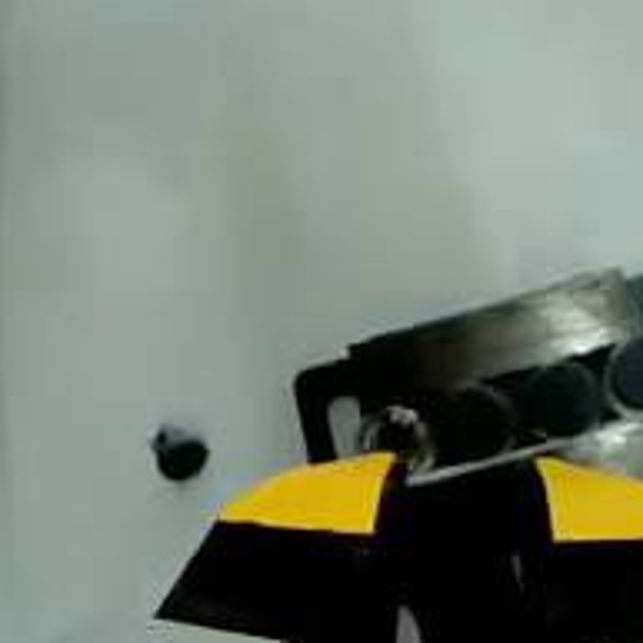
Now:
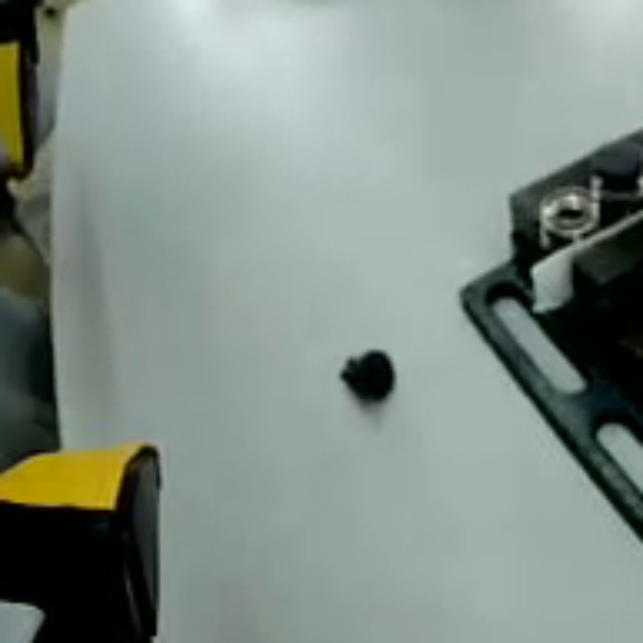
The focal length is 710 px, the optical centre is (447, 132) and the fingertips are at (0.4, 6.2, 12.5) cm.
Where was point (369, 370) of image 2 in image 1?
[181, 457]
